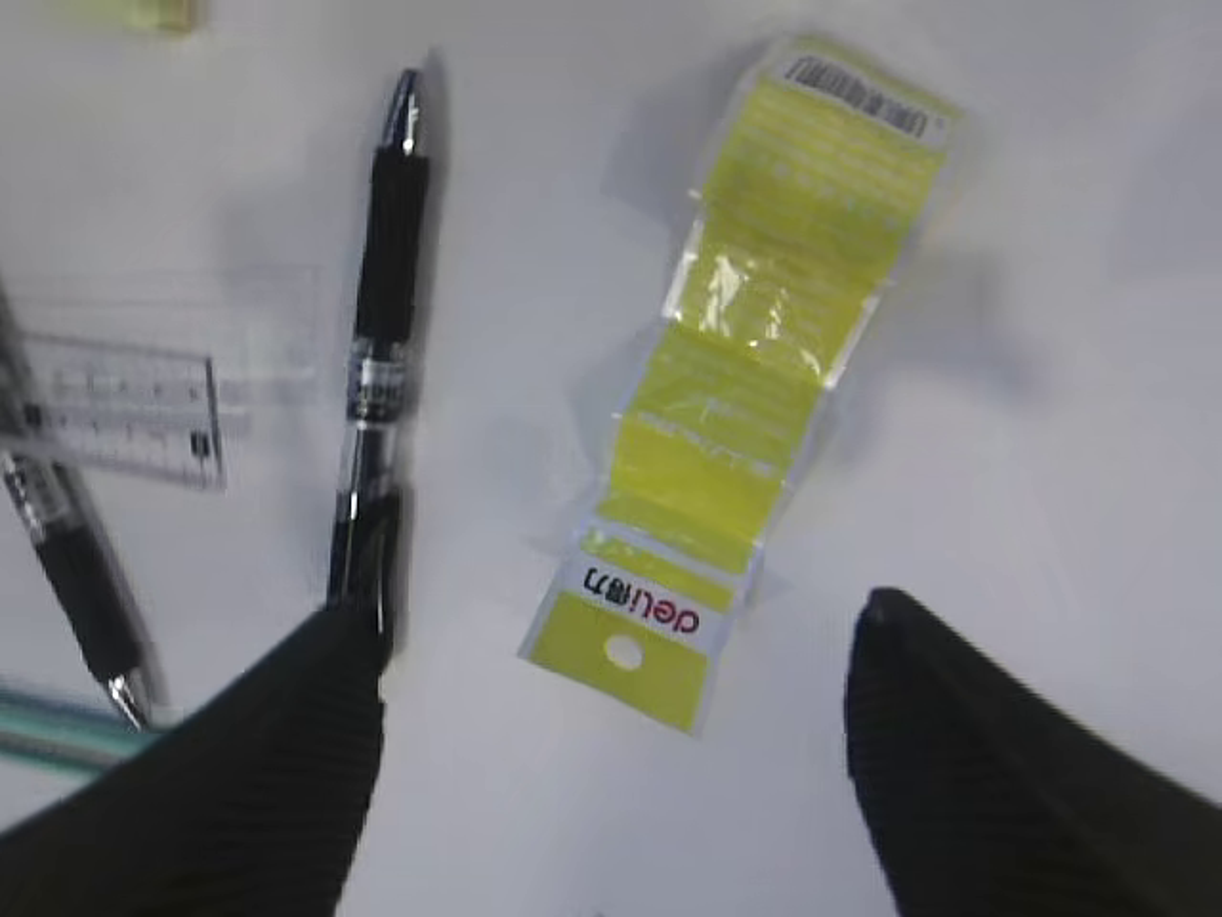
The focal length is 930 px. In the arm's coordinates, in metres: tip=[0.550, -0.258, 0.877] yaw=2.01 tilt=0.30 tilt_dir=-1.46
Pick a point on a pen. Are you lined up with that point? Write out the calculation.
Pen: pixel (363, 543)
Going straight down, the gripper lands at: (695, 444)
Error right in the image ≈ -0.075 m
Error up in the image ≈ -0.031 m
Image right, in the arm's axes = (cos(yaw), sin(yaw)) = (cos(2.01), sin(2.01)) = (-0.425, 0.905)
Image up, in the arm's axes = (-sin(yaw), cos(yaw)) = (-0.905, -0.425)
Move = error right · image right + error up · image up = -0.075 · (-0.425, 0.905) + (-0.031) · (-0.905, -0.425) = (0.060, -0.055) m
Goal = tip + move = (0.550, -0.258) + (0.060, -0.055) = (0.610, -0.313) m
Length of the move = √(0.060² + (-0.055)²) = 0.081 m
Lined up (within 0.02 m)? 0.081 ≥ 0.02, so no
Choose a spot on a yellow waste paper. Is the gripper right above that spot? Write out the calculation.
Yellow waste paper: pixel (829, 157)
Going straight down, the gripper lands at: (695, 444)
Error right in the image ≈ 0.021 m
Error up in the image ≈ 0.054 m
Image right, in the arm's axes = (cos(yaw), sin(yaw)) = (cos(2.01), sin(2.01)) = (-0.425, 0.905)
Image up, in the arm's axes = (-sin(yaw), cos(yaw)) = (-0.905, -0.425)
Move = error right · image right + error up · image up = 0.021 · (-0.425, 0.905) + 0.054 · (-0.905, -0.425) = (-0.058, -0.004) m
Goal = tip + move = (0.550, -0.258) + (-0.058, -0.004) = (0.492, -0.262) m
Length of the move = √((-0.058)² + (-0.004)²) = 0.058 m
Lined up (within 0.02 m)? 0.058 ≥ 0.02, so no
